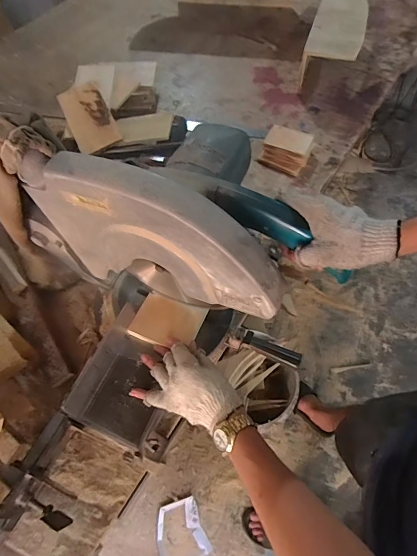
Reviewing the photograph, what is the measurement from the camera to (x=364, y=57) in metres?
1.04

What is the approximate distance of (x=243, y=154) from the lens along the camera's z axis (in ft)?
1.78

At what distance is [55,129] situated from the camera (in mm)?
926

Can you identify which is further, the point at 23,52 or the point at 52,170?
the point at 23,52

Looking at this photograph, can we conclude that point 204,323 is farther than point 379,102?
No

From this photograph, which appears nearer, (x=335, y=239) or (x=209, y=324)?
(x=335, y=239)

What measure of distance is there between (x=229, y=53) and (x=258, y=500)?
1.17m

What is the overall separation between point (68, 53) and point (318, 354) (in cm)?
132.4

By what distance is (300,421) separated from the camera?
1304 mm

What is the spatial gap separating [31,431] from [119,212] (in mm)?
414

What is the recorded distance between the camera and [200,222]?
390 mm

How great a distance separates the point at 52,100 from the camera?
995 millimetres

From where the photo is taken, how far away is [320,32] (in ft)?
3.04

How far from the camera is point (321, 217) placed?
1.439 ft

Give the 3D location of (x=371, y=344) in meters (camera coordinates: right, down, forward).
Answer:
(0.639, 0.260, 1.431)

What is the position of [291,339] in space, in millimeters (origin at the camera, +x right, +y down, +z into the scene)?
(329, 245, 1454)

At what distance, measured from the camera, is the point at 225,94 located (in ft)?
3.25

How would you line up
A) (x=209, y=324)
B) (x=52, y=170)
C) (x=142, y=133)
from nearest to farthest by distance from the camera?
(x=52, y=170) → (x=209, y=324) → (x=142, y=133)

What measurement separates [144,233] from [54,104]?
76.6cm

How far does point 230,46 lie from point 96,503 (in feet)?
3.97

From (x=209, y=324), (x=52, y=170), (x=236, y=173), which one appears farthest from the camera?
(x=209, y=324)

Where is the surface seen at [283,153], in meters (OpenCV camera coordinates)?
(0.175, -0.289, 0.851)

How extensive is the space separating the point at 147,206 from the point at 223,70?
2.827ft
